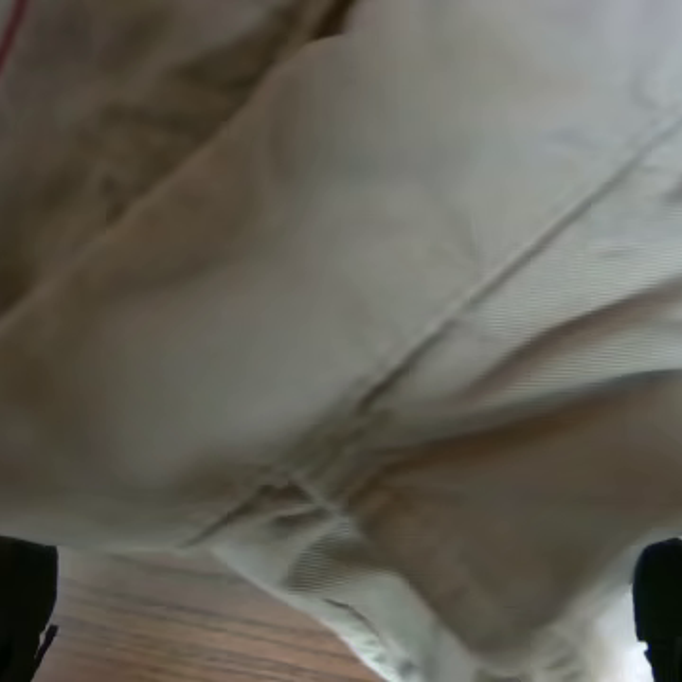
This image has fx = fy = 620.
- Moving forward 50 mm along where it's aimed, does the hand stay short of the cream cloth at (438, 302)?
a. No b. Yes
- a. No
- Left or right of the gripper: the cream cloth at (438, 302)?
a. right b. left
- a. right
